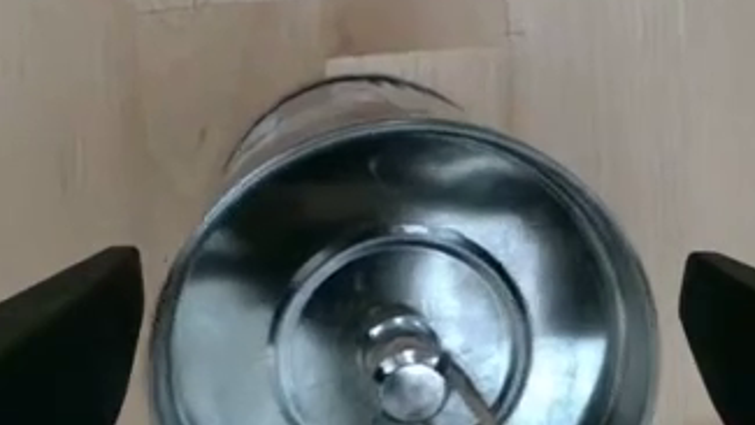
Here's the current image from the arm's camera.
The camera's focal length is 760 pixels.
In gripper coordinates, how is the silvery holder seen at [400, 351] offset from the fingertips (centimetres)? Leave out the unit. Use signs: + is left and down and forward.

(0.4, 0.7, -0.6)

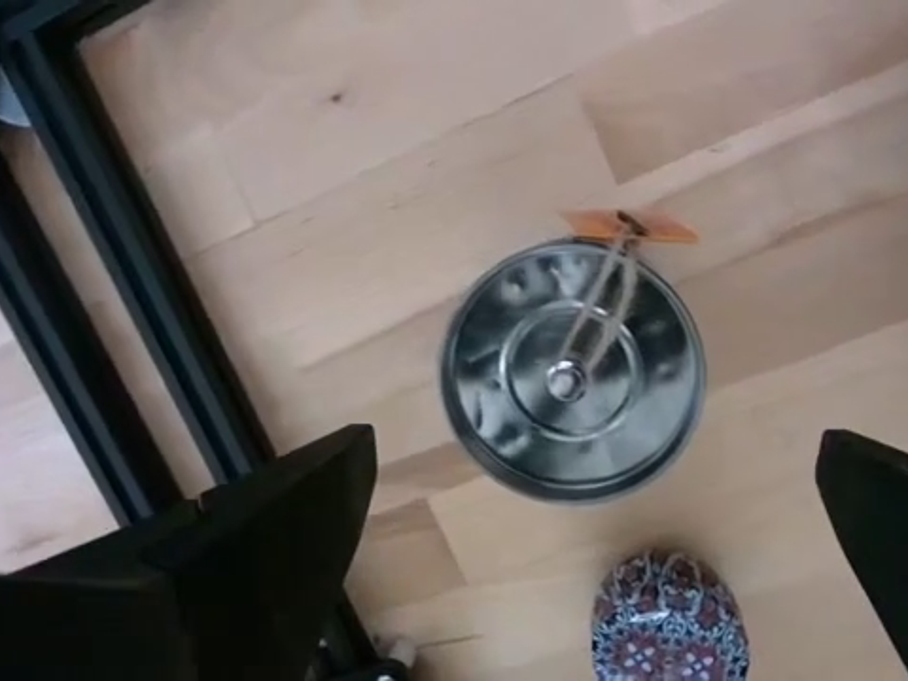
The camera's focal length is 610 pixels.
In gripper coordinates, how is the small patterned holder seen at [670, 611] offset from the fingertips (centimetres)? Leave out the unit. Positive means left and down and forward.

(-4.2, 12.3, 9.2)

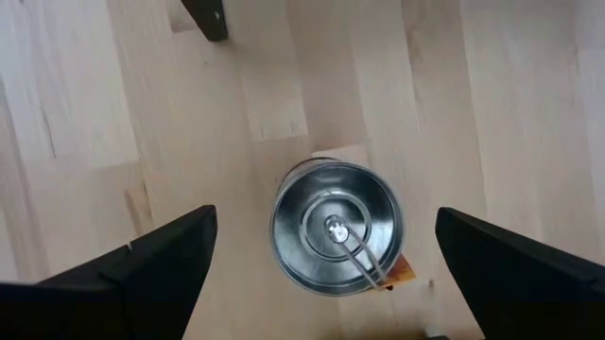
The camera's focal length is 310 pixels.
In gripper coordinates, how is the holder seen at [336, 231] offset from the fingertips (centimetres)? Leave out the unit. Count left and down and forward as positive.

(-0.8, 3.3, 4.8)

